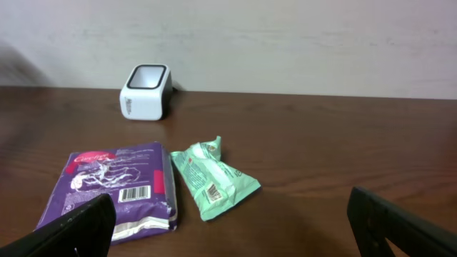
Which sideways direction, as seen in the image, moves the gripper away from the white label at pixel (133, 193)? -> right
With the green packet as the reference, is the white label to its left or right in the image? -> left
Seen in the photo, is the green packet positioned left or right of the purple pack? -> right
